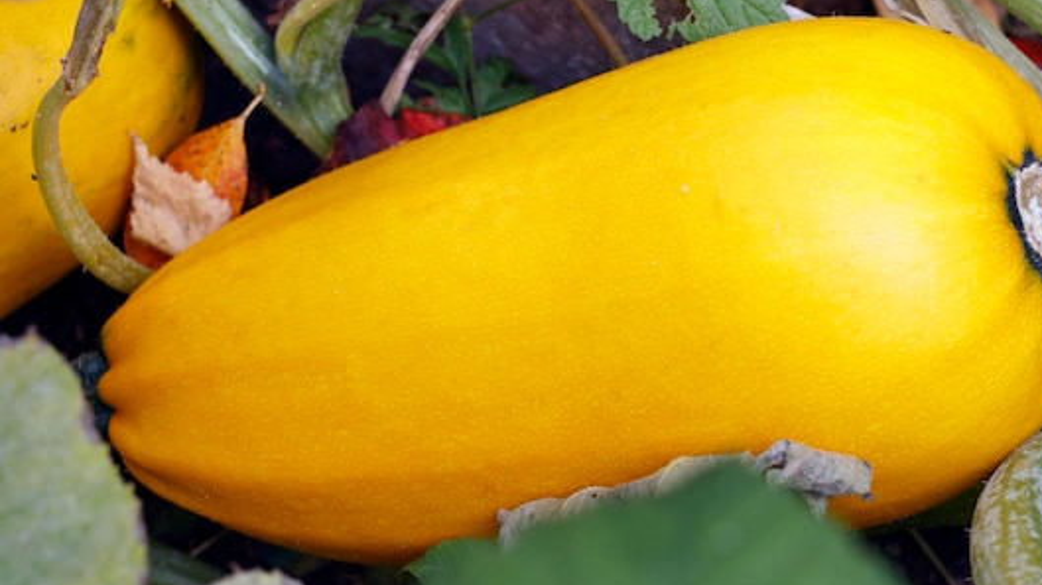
Q: What's the as-the-crow-flies distance from the dry yellow leaf near column 172, row 205 to the spot at column 410, row 302? Report lengths in inches. Roughly is fine. Write numbers in words.
A: five inches
Q: how far away is the spot at column 847, row 286 from the camera in this shot
Report lengths in inches. Roughly is fine. Write numbers in words.
A: twenty-three inches
Q: Work out how far the dry yellow leaf near column 172, row 205 is from the camera's viewpoint. Report lengths in inches. Roughly is fine. Write numbers in words.
A: twenty-eight inches
Q: Tell me the distance from the viewpoint to the spot at column 586, row 203. Report lengths in inches. Roughly is fine. Write numbers in words.
A: twenty-three inches
Q: How far off is the large yellow squash near column 629, row 296 from whoever took this picture? Report lengths in inches. Roughly is fine. Write numbers in words.
A: twenty-three inches
